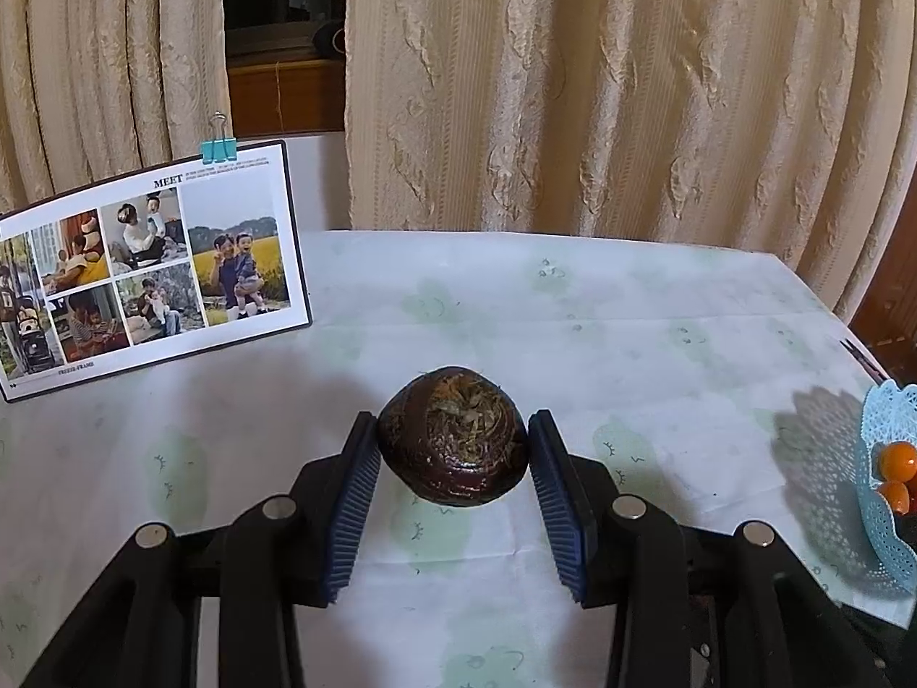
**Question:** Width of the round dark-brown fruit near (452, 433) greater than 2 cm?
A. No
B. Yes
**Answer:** B

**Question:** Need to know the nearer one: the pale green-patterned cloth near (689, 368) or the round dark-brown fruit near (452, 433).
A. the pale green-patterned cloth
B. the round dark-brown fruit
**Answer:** B

